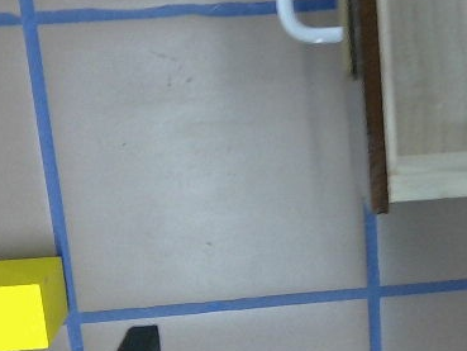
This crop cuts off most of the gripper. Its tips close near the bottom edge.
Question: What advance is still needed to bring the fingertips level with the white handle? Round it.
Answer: Approx. 6 inches.

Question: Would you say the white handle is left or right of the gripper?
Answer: Left.

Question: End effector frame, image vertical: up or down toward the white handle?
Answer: Up.

